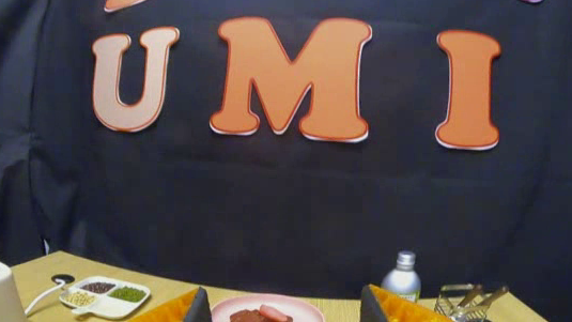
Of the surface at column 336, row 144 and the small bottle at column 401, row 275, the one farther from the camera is the surface at column 336, row 144.
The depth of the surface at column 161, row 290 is 66.8 cm.
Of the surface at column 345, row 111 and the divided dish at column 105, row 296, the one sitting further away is the surface at column 345, row 111.
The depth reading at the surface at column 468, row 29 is 72.2 cm.
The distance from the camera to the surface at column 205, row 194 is 85.8 cm.
